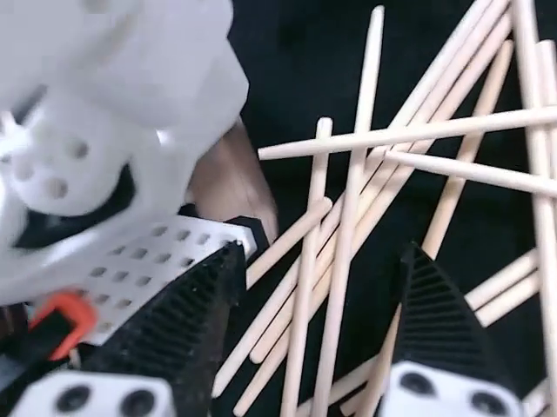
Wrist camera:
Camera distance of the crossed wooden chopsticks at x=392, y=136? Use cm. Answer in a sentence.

Seen from the camera, the crossed wooden chopsticks at x=392, y=136 lies at a depth of 14.0 centimetres.

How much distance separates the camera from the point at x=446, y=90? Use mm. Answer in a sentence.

The camera is separated from the point at x=446, y=90 by 150 millimetres.

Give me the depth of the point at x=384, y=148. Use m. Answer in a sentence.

The camera sees the point at x=384, y=148 at a depth of 0.151 metres.

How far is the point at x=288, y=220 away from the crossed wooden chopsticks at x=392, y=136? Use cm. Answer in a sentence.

The estimated distance from the crossed wooden chopsticks at x=392, y=136 to the point at x=288, y=220 is 5.1 centimetres.

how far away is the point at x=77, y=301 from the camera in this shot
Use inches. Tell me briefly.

The point at x=77, y=301 is at a depth of 5.7 inches.

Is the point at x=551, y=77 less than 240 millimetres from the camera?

Yes

